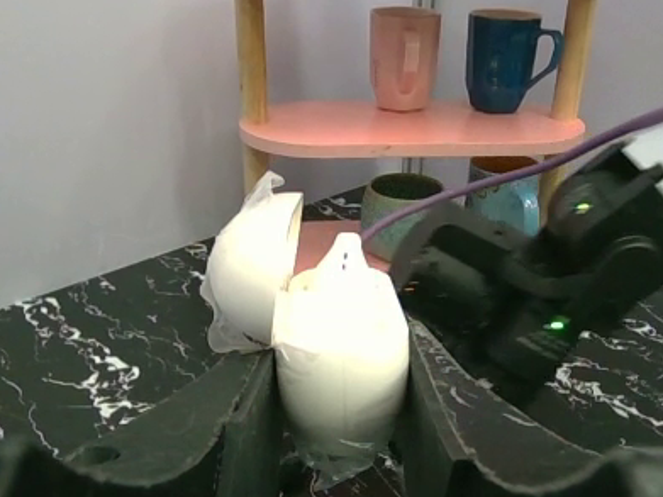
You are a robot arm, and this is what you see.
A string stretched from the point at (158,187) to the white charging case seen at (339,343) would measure 77 cm.
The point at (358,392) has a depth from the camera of 11 cm.
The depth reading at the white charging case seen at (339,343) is 11 cm.
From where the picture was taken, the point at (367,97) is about 104 cm away.
